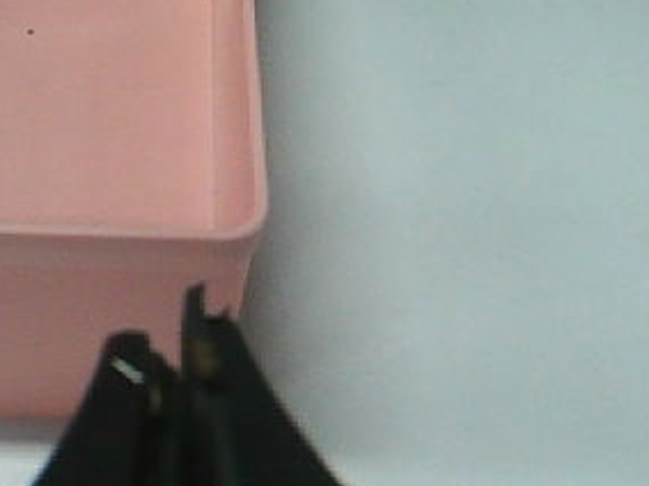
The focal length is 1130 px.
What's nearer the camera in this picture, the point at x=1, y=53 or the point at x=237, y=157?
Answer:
The point at x=237, y=157.
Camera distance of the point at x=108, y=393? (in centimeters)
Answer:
9.8 centimeters.
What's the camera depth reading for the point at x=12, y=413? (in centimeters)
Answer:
37.8 centimeters.
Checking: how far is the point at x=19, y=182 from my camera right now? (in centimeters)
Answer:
45.9 centimeters.
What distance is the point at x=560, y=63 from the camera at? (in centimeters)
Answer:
56.4 centimeters.
